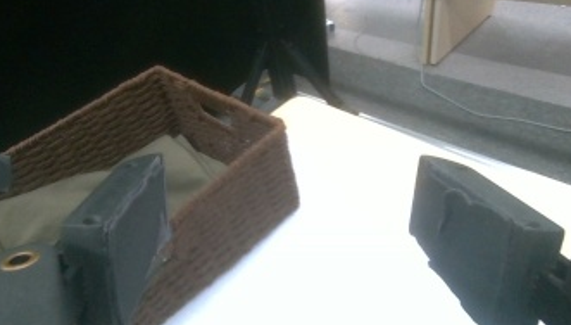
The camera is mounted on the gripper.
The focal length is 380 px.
**the camera and the basket at (x=235, y=187) less than 14 cm apart? (Y/N)**
N

**the camera and the surface at (x=233, y=63) less than 240 cm apart? (Y/N)**
Y

**the camera and the surface at (x=425, y=170) less than 20 cm apart? (Y/N)**
Y

**the camera and the surface at (x=470, y=14) less than 100 cm apart? (Y/N)**
N

**the camera and the surface at (x=180, y=161) less than 110 cm apart? (Y/N)**
Y

**the camera and the surface at (x=370, y=28) less than 280 cm apart? (Y/N)**
Y

